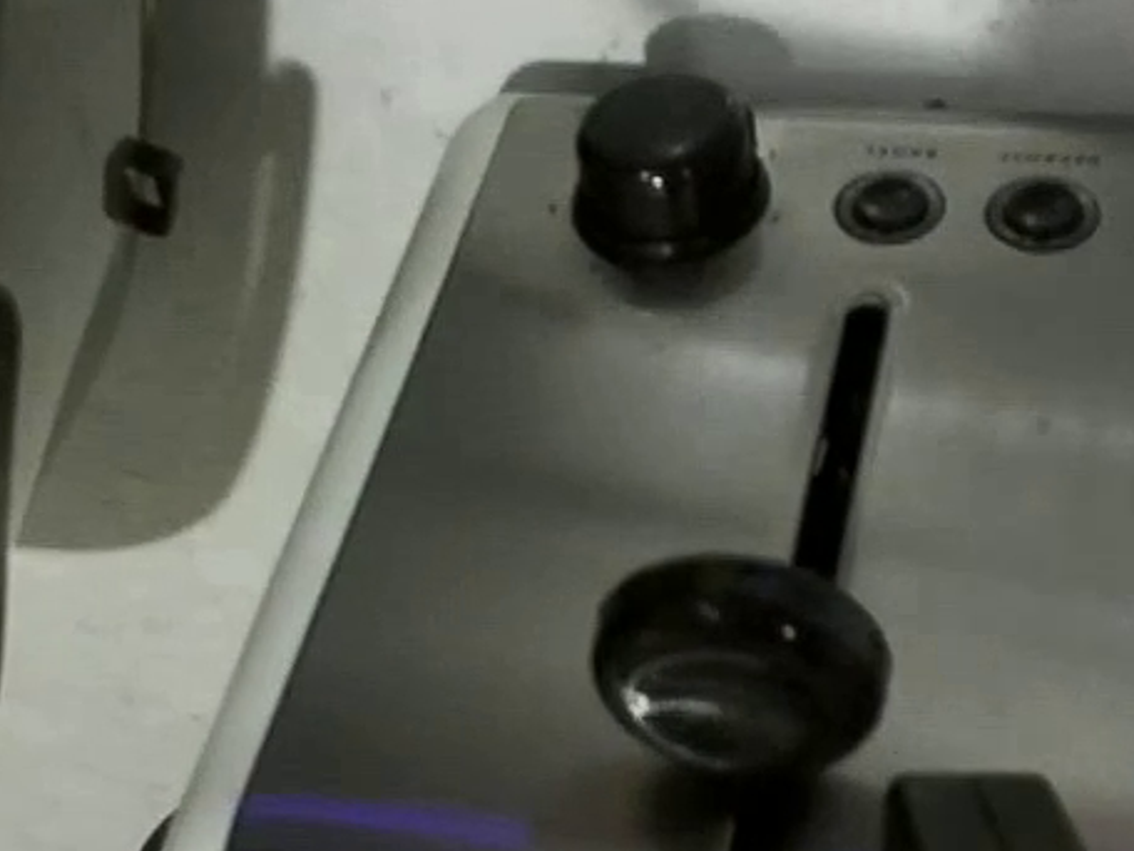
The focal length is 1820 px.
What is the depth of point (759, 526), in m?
0.243
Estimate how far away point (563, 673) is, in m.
0.235
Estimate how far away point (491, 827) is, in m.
0.227
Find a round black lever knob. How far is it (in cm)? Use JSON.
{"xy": [670, 155], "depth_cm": 26.1}
